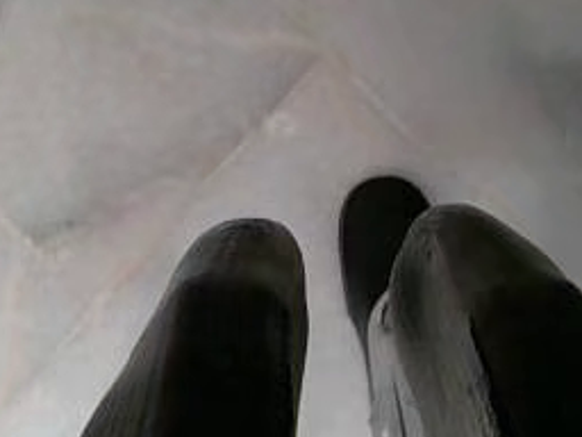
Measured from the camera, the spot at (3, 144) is 67 centimeters away.
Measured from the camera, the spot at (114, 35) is 66 centimeters away.
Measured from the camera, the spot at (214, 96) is 66 centimeters away.
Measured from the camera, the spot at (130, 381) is 7 centimeters away.
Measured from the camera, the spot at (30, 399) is 68 centimeters away.
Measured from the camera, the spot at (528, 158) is 65 centimeters away.
